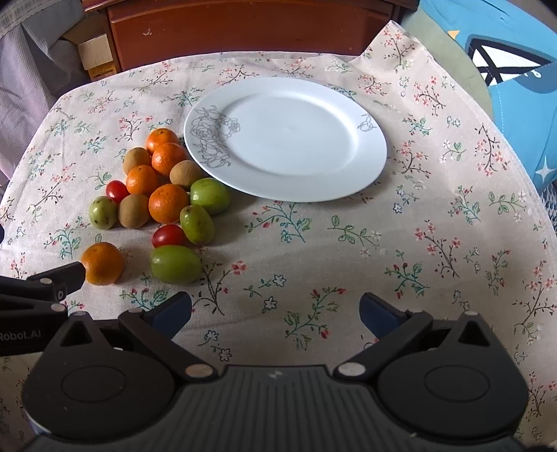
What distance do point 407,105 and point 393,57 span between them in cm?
8.0

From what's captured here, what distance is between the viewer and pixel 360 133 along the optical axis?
0.26 m

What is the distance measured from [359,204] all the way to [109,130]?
360 mm

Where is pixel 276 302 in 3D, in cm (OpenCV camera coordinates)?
(0.1, 5.0, 18.5)

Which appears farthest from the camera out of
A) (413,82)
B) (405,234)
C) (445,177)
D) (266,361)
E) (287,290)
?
(413,82)

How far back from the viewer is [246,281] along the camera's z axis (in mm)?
193

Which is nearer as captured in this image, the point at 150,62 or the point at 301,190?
the point at 301,190

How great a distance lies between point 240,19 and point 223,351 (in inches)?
16.21

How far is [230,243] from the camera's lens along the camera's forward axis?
0.21 m

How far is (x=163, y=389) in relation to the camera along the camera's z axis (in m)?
0.05

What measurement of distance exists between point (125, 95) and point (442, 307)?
0.52 metres

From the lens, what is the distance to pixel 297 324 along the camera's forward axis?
176 millimetres

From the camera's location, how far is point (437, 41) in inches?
8.39

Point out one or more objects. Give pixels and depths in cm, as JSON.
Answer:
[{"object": "empty white plate", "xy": [289, 139], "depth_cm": 26.6}]

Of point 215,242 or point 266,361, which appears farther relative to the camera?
point 215,242

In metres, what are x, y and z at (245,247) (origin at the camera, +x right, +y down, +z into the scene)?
(-0.023, 0.010, 0.209)

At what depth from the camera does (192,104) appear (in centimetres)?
31.8

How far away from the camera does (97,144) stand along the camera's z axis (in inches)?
11.70
